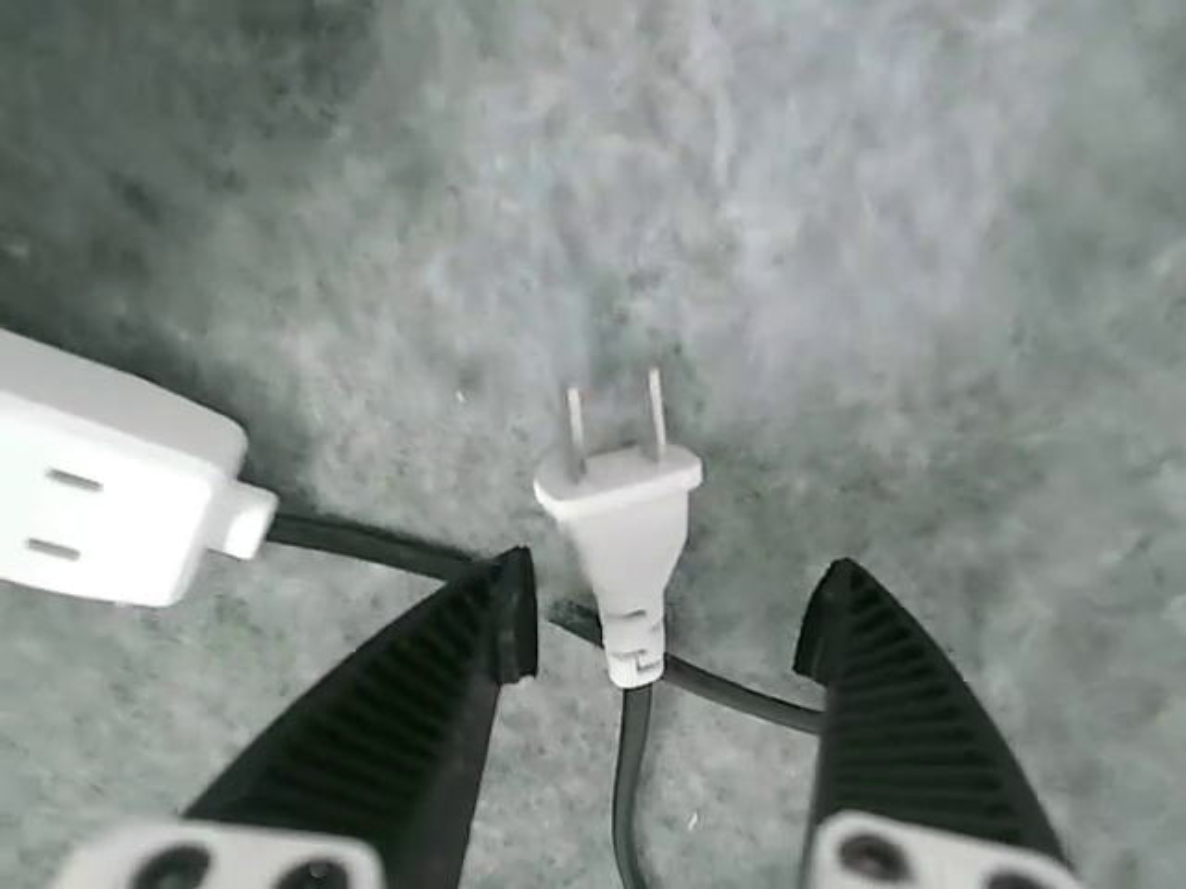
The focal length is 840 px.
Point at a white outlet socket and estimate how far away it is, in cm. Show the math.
Location: (102, 497)
Opposite edges: (94, 599), (147, 383)
Size in the image = √((147 − 94)² + (599 − 383)²) = 222 px
Actual size ≈ 3.4 cm
Distance = focal length × actual size ÷ size in the image = 840 × 3.4 ÷ 222 = 12.9 cm
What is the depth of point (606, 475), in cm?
13.8
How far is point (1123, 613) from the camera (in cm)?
15.3
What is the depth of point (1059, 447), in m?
0.141
